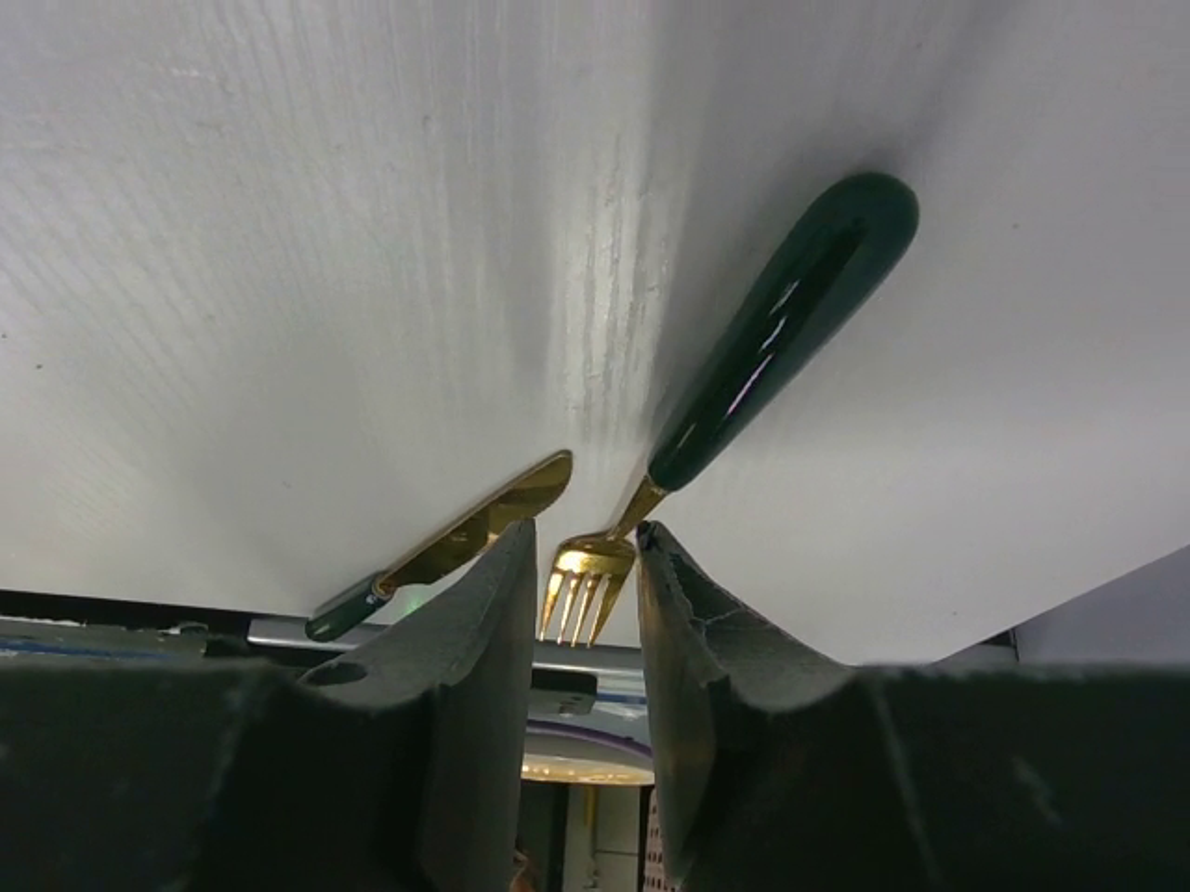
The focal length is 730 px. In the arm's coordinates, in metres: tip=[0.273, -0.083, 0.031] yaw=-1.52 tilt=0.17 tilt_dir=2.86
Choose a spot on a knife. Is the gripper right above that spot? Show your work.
Knife: at (534, 491)
Going straight down, the gripper lands at: (591, 444)
Offset right in the image ≈ -0.013 m
Offset up in the image ≈ -0.024 m
Image right, in the arm's axes = (cos(yaw), sin(yaw)) = (cos(-1.52), sin(-1.52)) = (0.051, -0.999)
Image up, in the arm's axes = (-sin(yaw), cos(yaw)) = (0.999, 0.051)
Move = offset right × image right + offset up × image up = -0.013 × (0.051, -0.999) + (-0.024) × (0.999, 0.051) = (-0.025, 0.012) m
Goal = tip + move = (0.273, -0.083) + (-0.025, 0.012) = (0.248, -0.071) m
Distance to move = √((-0.025)² + 0.012²) = 0.028 m
Lined up (within 0.02 m)? 0.028 ≥ 0.02, so no
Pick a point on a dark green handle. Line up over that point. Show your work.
Dark green handle: at (858, 227)
Going straight down, the gripper lands at: (591, 444)
Offset right in the image ≈ 0.035 m
Offset up in the image ≈ 0.072 m
Image right, in the arm's axes = (cos(yaw), sin(yaw)) = (cos(-1.52), sin(-1.52)) = (0.051, -0.999)
Image up, in the arm's axes = (-sin(yaw), cos(yaw)) = (0.999, 0.051)
Move = offset right × image right + offset up × image up = 0.035 × (0.051, -0.999) + 0.072 × (0.999, 0.051) = (0.074, -0.031) m
Goal = tip + move = (0.273, -0.083) + (0.074, -0.031) = (0.347, -0.114) m
Distance to move = √(0.074² + (-0.031)²) = 0.080 m
Lined up to begin with (within 0.02 m)? 0.080 ≥ 0.02, so no
